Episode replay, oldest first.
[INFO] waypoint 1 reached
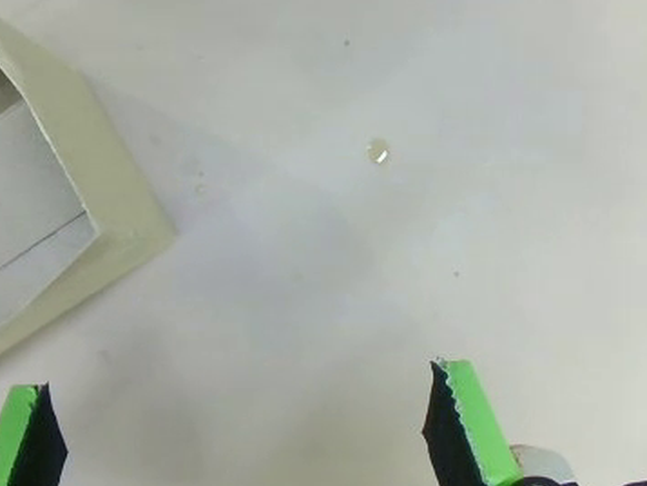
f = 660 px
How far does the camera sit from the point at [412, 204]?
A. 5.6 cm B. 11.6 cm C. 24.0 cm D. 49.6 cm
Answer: C
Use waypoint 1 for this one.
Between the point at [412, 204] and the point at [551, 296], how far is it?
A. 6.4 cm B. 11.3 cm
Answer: A
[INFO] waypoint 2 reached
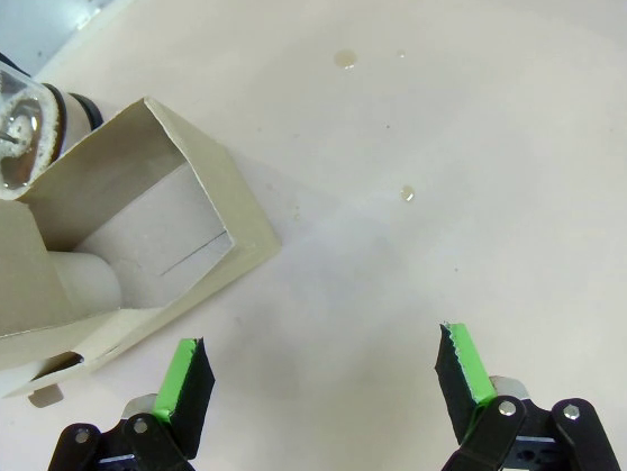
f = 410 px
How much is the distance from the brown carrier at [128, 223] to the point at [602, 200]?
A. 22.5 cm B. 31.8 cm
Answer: B
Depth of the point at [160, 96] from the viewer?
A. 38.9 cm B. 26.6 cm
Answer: B
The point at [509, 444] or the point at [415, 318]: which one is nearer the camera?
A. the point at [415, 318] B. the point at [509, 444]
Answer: B
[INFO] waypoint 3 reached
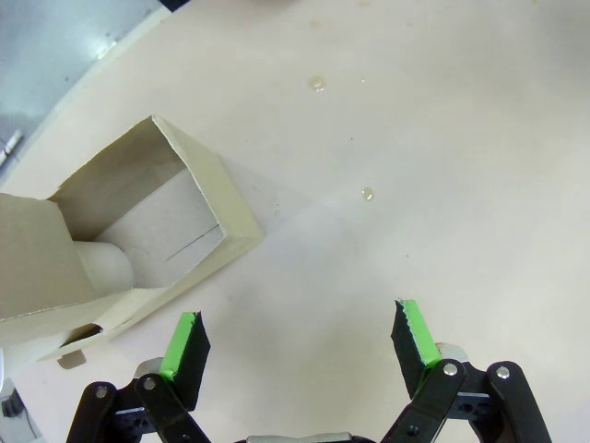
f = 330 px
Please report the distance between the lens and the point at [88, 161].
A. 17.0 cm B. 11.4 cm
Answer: A
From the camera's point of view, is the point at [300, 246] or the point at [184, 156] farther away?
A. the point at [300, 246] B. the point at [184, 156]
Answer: A
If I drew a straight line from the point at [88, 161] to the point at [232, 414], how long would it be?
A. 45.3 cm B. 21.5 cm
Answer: B
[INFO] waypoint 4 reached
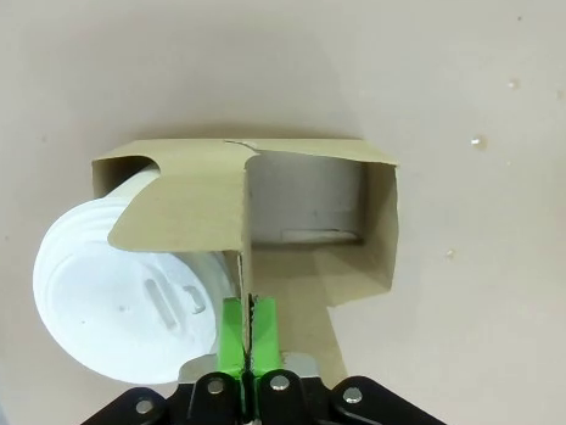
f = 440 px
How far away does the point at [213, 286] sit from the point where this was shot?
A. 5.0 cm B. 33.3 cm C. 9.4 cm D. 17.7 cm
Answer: D
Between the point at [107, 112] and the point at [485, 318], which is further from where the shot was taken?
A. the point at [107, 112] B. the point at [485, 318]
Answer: B
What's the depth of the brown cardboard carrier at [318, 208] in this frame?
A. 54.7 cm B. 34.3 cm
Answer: B
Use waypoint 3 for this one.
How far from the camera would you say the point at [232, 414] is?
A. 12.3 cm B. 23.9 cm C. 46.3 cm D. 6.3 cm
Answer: B
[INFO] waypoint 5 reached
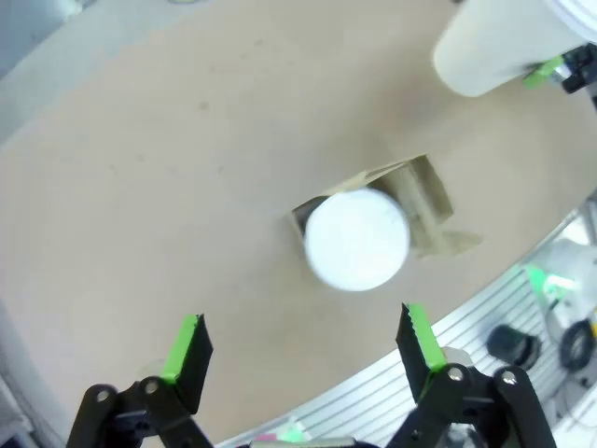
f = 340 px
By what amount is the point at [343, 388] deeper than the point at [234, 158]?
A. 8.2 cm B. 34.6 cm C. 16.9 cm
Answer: C
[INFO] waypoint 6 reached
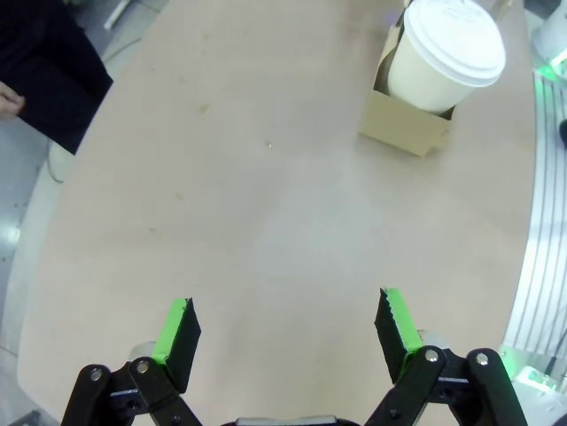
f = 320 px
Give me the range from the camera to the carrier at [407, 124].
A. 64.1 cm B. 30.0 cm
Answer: B
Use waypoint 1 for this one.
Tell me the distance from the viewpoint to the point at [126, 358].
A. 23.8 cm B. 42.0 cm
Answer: A
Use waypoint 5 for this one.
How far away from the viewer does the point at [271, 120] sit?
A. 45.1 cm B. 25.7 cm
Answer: A
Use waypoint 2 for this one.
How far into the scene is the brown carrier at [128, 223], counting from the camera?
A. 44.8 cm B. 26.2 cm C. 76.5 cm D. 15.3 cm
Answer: B
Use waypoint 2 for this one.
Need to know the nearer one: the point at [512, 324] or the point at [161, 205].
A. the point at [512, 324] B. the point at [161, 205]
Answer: A
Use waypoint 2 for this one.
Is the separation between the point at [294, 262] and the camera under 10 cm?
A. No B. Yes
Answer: A
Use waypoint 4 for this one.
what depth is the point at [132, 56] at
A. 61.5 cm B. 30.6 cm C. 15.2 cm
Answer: B
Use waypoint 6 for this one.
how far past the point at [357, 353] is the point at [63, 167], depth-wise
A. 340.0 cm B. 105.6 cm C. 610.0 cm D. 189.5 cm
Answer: B
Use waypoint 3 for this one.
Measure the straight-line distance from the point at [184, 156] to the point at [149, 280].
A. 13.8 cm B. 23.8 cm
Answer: A
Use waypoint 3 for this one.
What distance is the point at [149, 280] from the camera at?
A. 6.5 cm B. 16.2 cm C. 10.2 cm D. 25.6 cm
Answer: D
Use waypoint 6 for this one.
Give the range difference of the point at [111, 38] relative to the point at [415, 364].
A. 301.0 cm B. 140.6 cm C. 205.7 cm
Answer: B
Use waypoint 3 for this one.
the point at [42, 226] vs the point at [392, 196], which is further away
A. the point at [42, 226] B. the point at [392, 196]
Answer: B
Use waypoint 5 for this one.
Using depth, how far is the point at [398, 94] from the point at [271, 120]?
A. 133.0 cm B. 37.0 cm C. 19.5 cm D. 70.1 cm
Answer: C
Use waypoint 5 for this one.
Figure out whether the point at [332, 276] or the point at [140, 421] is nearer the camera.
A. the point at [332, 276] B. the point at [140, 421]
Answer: B
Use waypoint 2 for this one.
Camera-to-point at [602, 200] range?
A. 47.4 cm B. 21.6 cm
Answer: B
